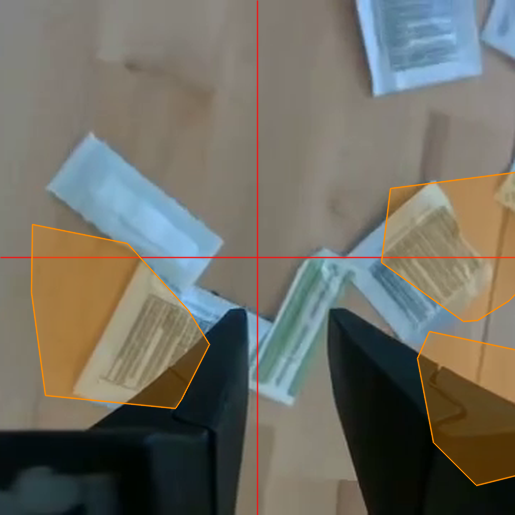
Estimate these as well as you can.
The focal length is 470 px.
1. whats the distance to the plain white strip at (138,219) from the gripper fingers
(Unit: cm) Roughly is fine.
Distance is 8 cm.
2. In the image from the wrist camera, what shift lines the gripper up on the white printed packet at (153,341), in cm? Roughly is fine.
Adjust 5 cm to the left and 3 cm down.
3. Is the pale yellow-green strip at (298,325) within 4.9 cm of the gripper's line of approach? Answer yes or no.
Yes.
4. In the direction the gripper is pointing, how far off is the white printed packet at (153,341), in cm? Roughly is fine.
5 cm along the approach axis.
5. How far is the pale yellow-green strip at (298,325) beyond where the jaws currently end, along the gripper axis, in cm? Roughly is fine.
That'd be 6 cm.
